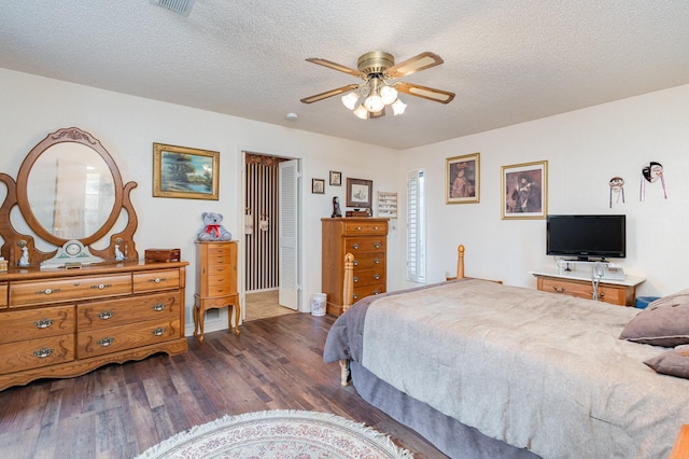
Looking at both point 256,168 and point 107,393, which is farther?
point 256,168

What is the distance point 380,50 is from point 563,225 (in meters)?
2.76

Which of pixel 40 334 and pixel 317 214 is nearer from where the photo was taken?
pixel 40 334

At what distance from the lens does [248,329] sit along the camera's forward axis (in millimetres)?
3959

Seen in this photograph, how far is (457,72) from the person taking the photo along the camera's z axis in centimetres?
277

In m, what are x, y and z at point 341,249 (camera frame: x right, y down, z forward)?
(-0.04, 0.26, 4.45)

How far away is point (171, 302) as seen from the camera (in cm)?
311

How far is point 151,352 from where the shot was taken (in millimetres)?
2982

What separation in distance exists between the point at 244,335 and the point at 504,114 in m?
3.86

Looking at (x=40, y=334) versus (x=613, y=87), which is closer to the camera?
(x=40, y=334)

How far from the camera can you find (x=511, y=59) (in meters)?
2.56

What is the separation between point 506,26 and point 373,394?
2.56 m

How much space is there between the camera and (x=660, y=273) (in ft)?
10.4

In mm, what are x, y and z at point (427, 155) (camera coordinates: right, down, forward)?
(1330, -1175, 5336)

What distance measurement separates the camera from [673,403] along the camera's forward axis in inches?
42.8

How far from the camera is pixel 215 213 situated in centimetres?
386

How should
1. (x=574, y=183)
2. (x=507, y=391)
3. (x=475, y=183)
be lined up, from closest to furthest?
(x=507, y=391), (x=574, y=183), (x=475, y=183)

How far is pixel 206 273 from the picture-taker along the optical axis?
11.6ft

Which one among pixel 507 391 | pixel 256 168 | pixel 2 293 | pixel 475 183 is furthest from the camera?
pixel 256 168

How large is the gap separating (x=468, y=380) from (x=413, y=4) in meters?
2.05

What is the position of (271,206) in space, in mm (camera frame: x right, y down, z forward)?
(-1412, -450, 6508)

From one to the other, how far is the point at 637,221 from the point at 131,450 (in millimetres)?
4516

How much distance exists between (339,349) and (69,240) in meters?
2.66
